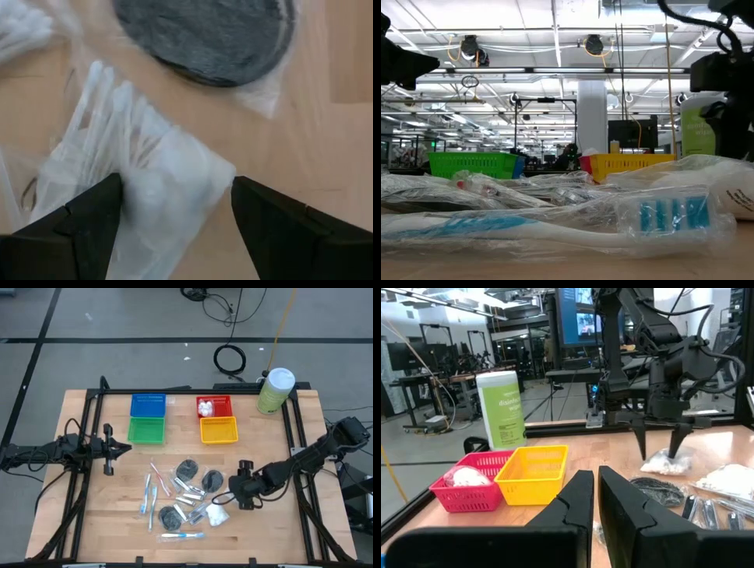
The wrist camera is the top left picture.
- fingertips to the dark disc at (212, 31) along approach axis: 3.6 centimeters.
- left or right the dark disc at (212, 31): Right.
